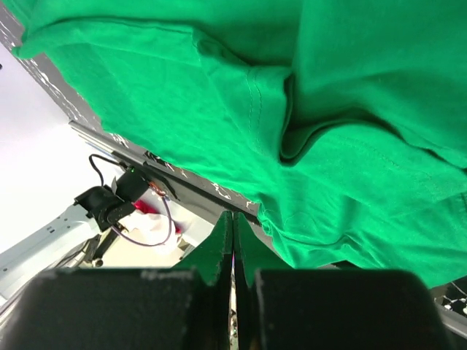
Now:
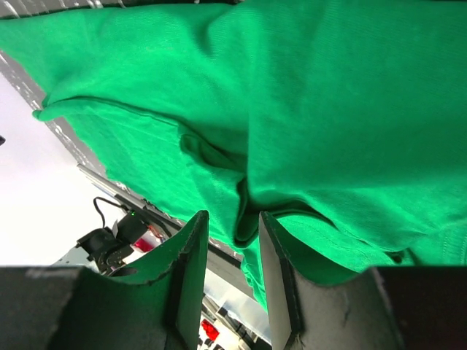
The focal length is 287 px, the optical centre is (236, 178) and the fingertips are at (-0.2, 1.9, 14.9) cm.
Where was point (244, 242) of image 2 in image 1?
[291, 160]
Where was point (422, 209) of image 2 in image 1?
out of view
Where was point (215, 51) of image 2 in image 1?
out of view
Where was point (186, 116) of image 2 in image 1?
[204, 17]
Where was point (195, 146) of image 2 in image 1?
[217, 52]
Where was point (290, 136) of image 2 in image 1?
out of view
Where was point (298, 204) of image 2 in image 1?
[356, 113]
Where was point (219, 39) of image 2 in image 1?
out of view
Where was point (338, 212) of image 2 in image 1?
[421, 110]
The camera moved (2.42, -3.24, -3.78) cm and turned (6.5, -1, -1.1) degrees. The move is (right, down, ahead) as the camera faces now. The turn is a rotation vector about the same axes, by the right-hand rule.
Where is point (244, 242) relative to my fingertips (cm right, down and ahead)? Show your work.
In image 1: (291, 160)
Lens distortion: small
Corrected for the turn = (291, 160) rotated by (-6.5, 1, 1.1) degrees = (296, 194)
Disparity in x = 296 - 244 = 52 px
Pixels from centre = 296 - 236 = 60 px
Depth = (focal length × move right - pixels from centre × move ahead) / disparity = (287 × 2.42 - 60 × (-3.78)) / 52 = (694.54 - (-226.8)) / 52 = 921.34 / 52 = 17.7 cm
Right of the camera = (x - centre x) × depth / focal length = (244 - 236) × 17.7 / 287 = 0.5 cm
Down from the camera = (y - centre y) × depth / focal length = (242 - 178) × 17.7 / 287 = 3.9 cm
From the fingertips = (right, down, depth) - fingertips = (0.5, 3.9, 17.7) - (-0.2, 1.9, 14.9) = (0.7, 2.0, 2.8) cm
Between the fingers? no
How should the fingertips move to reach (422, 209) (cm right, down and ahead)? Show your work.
In image 1: out of view, so can't triangulate
Depth by eye ≈ 13.6 cm
Right of the camera = (x - centre x) × depth / focal length = (422 - 236) × 13.6 / 287 = 8.8 cm
Down from the camera = (y - centre y) × depth / focal length = (209 - 178) × 13.6 / 287 = 1.5 cm
From the fingertips = (right, down, depth) - fingertips = (8.8, 1.5, 13.6) - (-0.2, 1.9, 14.9) = (9.0, -0.4, -1.3) cm
Between the fingers? no
